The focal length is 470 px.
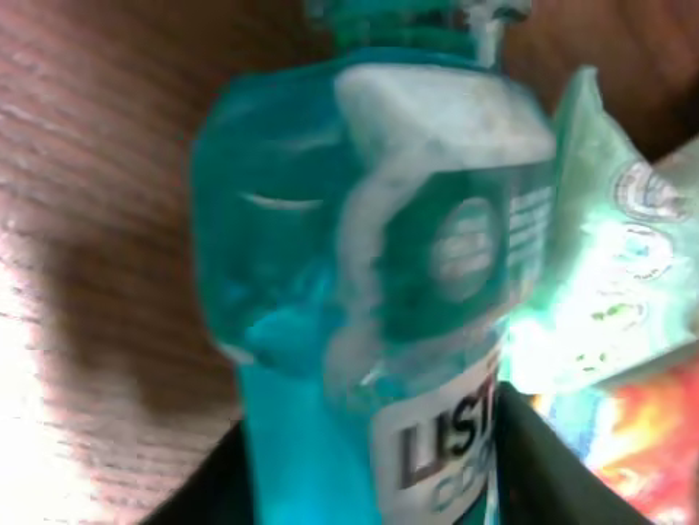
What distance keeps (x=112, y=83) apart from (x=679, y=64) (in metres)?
0.149

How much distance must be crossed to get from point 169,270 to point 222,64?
3.9 centimetres

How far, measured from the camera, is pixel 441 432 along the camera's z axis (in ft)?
0.205

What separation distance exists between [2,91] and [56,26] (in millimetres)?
13

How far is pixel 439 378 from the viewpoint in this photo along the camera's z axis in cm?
6.0

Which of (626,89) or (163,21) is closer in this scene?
(163,21)

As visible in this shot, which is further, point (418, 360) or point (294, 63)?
point (294, 63)

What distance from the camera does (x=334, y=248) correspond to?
0.053 m

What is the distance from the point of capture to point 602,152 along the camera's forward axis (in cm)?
9.3

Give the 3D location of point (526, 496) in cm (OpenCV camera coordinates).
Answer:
(2.6, 3.5, 6.9)

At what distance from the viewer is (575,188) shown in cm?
9.5

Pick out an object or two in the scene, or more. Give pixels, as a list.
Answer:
- pale green snack packet (632, 250)

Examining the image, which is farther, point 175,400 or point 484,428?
point 175,400

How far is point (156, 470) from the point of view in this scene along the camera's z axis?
10.0 cm

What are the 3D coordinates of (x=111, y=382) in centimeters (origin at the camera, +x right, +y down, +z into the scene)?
(-4.5, 2.3, 9.2)

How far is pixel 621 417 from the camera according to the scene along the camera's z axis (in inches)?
4.91

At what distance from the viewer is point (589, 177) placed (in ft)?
0.308
